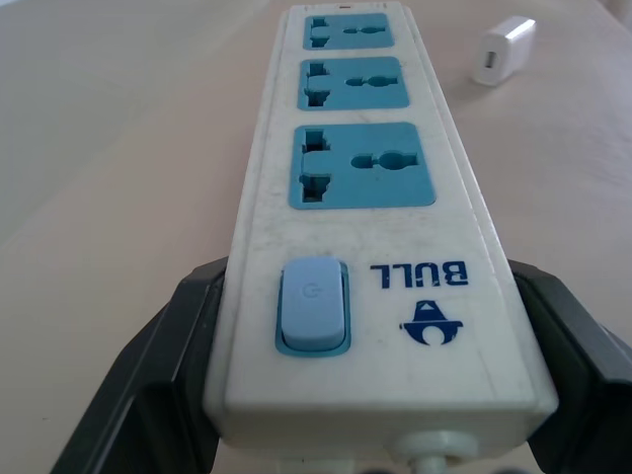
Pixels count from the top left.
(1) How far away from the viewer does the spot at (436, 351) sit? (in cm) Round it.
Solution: Close to 6 centimetres.
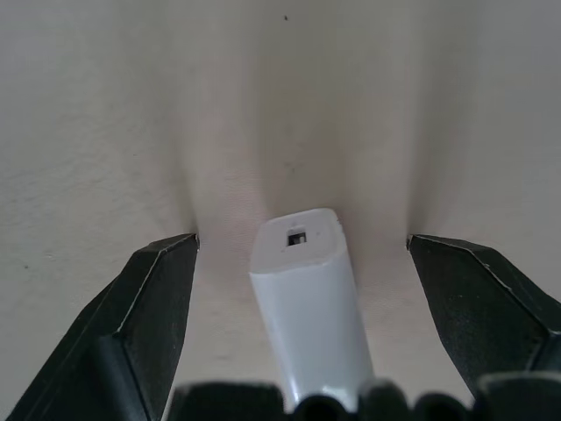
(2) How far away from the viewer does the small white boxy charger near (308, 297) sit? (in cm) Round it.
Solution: Close to 8 centimetres.
